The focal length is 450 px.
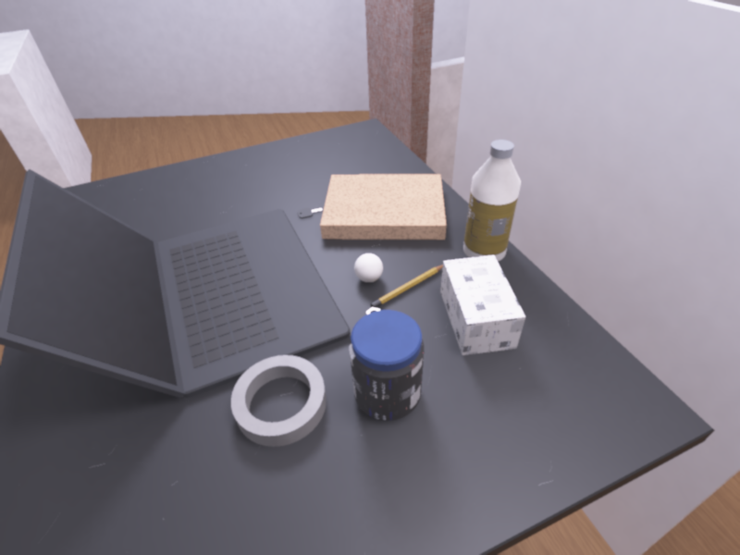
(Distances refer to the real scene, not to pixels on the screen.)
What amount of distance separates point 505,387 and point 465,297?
4.66 inches

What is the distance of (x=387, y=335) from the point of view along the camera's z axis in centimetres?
47.4

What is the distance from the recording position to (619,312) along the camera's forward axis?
2.978ft

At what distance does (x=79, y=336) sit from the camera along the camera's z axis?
1.564ft

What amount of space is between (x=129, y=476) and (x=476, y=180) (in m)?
0.560

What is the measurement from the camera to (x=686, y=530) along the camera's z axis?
1200 mm

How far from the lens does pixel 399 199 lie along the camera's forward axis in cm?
80.2

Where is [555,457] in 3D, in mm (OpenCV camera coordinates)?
(197, 191, 483)

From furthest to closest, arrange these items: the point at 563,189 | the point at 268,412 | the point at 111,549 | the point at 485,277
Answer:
the point at 563,189 → the point at 485,277 → the point at 268,412 → the point at 111,549

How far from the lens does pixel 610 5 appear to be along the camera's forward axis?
0.730 metres

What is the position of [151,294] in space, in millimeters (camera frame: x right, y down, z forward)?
(-307, 24, 638)

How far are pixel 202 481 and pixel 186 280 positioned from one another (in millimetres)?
316

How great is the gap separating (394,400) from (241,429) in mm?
176

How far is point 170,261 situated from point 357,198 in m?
0.329

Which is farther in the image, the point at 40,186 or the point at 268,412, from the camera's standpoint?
the point at 40,186

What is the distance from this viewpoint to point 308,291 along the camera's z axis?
0.665 meters

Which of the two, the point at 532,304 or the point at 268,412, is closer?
the point at 268,412

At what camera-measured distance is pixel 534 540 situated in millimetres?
1197

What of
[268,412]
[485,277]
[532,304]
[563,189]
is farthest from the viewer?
[563,189]

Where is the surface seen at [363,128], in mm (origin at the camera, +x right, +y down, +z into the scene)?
(-14, -356, 1083)

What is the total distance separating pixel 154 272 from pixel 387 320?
40.2cm

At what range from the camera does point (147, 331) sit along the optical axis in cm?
57.3
